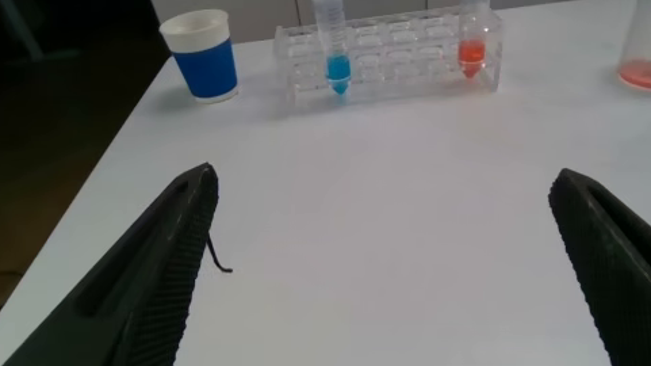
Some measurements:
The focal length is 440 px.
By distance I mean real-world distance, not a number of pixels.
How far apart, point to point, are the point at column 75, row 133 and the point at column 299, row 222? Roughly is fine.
226 cm
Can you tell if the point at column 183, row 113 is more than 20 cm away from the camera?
yes
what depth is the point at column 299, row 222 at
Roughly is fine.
36 cm
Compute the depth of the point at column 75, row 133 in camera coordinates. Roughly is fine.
223 cm
